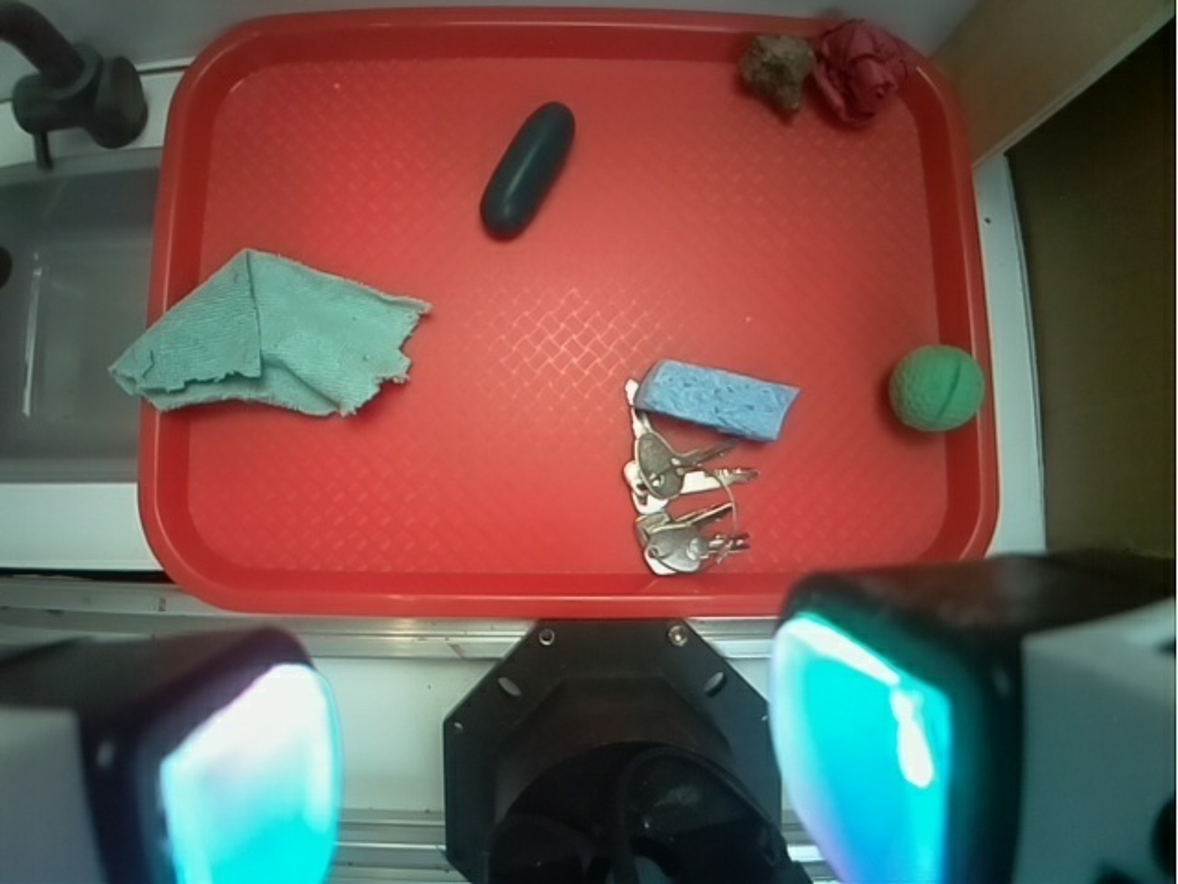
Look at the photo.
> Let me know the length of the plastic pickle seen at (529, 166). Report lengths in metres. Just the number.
0.070
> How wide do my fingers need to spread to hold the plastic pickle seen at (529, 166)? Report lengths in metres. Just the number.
0.026
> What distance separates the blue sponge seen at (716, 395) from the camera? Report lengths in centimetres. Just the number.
27.0
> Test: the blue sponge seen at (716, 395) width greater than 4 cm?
no
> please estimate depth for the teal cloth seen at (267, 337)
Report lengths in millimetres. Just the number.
275
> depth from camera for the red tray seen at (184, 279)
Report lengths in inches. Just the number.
11.2
